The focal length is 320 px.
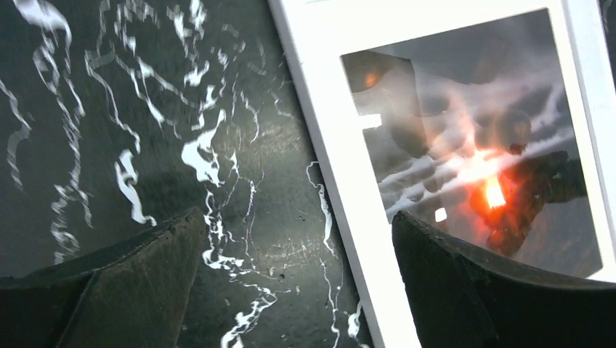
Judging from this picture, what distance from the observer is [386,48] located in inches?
10.97

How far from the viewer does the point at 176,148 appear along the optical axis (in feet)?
0.762

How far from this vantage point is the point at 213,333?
24.1cm

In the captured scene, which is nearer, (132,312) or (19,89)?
(132,312)

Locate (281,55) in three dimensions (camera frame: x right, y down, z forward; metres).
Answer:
(-0.017, -0.099, 0.256)

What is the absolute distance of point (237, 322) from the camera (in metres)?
0.247

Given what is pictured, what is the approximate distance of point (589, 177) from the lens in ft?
1.177

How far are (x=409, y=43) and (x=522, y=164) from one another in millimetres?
177

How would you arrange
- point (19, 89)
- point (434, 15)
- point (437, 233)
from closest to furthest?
1. point (437, 233)
2. point (19, 89)
3. point (434, 15)

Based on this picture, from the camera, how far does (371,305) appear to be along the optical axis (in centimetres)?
26.8

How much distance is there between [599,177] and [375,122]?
30.2 cm

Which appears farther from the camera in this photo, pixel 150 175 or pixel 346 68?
pixel 346 68

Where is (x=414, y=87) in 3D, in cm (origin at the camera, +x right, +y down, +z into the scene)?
(10.3, -8.2, 28.6)

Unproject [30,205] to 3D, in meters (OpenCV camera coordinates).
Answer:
(-0.180, 0.019, 0.206)

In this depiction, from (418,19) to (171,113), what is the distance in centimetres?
23.4

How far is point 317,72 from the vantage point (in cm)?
25.6

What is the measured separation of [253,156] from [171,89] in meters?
0.077

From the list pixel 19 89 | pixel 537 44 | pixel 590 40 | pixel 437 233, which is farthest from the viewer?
pixel 590 40

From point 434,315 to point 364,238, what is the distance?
164 millimetres

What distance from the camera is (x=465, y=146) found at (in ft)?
0.995

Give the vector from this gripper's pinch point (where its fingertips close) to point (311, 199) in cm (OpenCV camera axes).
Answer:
(1.1, 0.1, 11.5)

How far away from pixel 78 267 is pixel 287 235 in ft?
0.612

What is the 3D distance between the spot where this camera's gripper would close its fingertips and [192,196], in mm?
118

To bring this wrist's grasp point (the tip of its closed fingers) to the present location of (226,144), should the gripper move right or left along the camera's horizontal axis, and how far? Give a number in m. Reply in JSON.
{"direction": "left", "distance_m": 0.056}

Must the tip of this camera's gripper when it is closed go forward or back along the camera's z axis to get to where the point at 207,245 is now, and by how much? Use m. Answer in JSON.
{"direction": "forward", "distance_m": 0.090}

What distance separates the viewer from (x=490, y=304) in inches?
2.83

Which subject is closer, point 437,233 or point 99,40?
point 437,233
